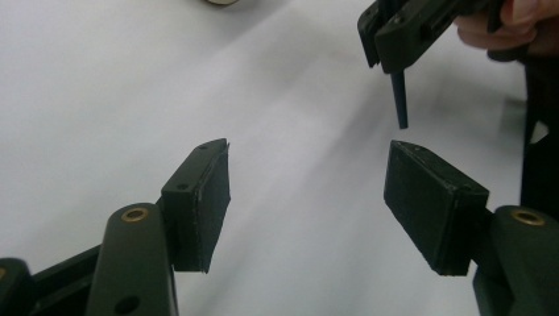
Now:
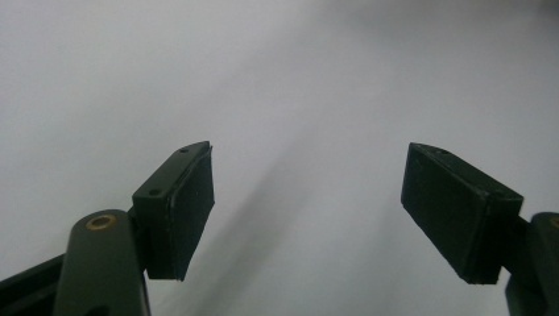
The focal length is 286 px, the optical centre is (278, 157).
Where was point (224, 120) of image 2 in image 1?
hidden
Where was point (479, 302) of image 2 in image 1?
out of view
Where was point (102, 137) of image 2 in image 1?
[28, 231]
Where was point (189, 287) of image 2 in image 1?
out of view
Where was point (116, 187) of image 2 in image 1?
hidden
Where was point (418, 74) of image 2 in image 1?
[365, 159]
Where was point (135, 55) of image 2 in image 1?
[79, 133]
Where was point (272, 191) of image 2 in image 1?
[218, 291]
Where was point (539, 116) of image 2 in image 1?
hidden
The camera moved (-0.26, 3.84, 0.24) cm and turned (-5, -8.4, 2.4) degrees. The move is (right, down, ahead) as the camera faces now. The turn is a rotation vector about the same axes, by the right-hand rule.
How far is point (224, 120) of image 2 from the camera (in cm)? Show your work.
Same point in image 1: hidden, so can't triangulate
Estimated depth ≈ 16.6 cm
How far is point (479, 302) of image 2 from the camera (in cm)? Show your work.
Same point in image 1: out of view, so can't triangulate
Estimated depth ≈ 14.3 cm
